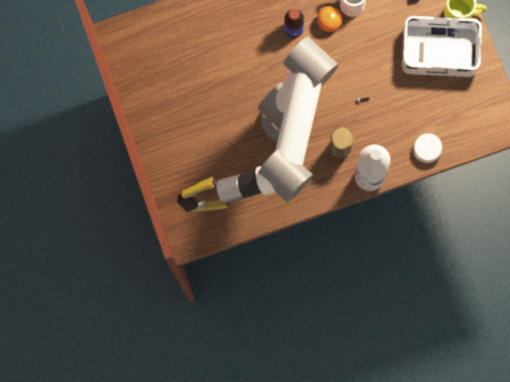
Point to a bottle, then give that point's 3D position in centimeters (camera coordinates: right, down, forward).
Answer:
(294,23), at (11.6, -49.2, 442.3)

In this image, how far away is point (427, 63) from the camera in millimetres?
4513

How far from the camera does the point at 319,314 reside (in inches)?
205.68

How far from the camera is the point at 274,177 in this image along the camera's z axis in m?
4.10

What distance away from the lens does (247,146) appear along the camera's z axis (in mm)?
4481

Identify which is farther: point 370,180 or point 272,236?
point 272,236

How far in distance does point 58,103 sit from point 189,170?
1.07 metres

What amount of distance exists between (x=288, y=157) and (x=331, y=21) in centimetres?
57.5

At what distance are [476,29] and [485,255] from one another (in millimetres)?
1041

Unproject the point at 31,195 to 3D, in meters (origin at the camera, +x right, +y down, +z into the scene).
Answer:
(-0.790, 0.015, 5.323)

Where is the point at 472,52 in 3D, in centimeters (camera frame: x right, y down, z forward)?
(65.3, -41.4, 451.6)

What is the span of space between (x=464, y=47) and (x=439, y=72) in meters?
0.12

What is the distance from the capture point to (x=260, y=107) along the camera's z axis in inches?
170.20

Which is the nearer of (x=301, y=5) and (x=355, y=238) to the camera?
(x=301, y=5)

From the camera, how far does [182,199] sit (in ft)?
13.85

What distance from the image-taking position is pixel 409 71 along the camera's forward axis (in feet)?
14.70

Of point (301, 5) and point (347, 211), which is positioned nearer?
point (301, 5)

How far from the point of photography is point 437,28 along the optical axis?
14.871 feet
